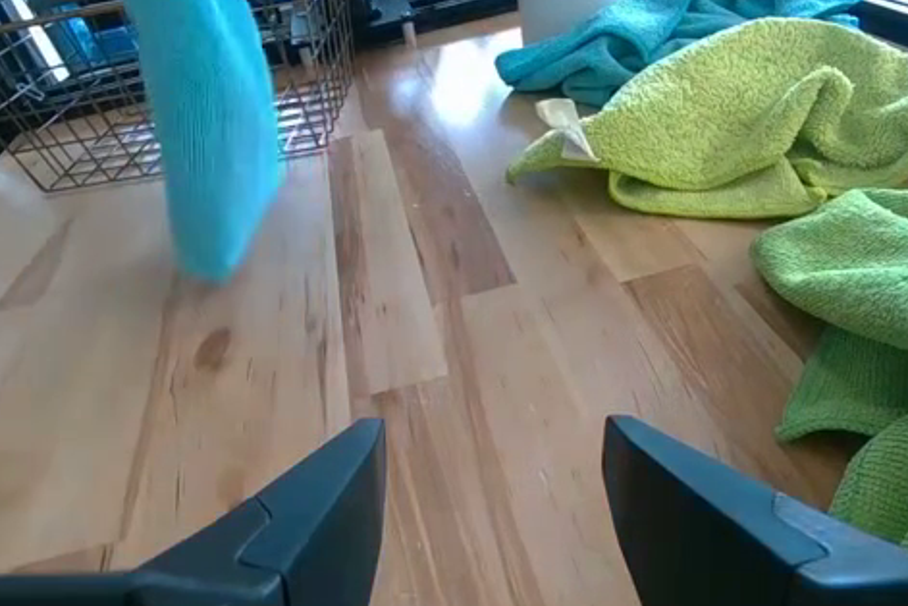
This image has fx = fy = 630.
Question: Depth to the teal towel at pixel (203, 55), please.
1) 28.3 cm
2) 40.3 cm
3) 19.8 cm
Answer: 1

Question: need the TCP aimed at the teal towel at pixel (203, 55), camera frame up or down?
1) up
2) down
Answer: 1

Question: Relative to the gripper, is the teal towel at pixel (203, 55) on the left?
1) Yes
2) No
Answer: 1

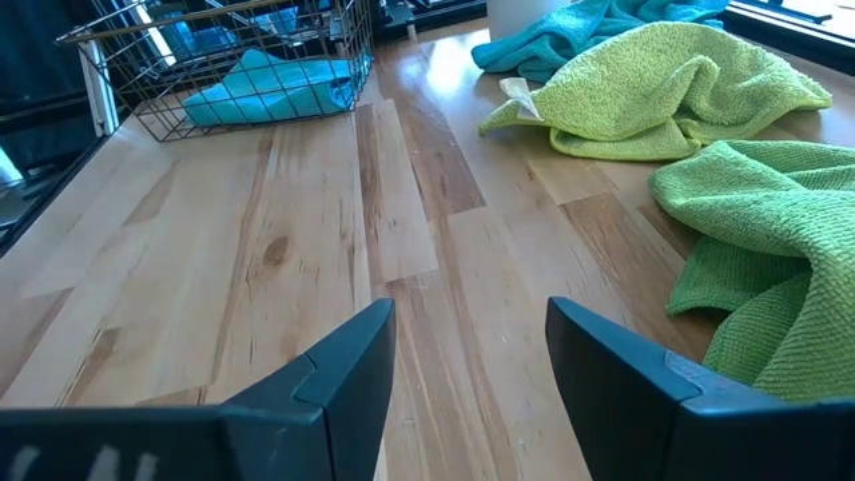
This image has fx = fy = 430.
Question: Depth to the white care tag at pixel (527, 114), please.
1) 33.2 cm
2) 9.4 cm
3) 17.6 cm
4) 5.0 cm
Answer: 1

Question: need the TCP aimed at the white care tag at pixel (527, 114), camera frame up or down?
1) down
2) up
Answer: 2

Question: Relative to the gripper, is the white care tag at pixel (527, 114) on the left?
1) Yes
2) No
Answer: 2

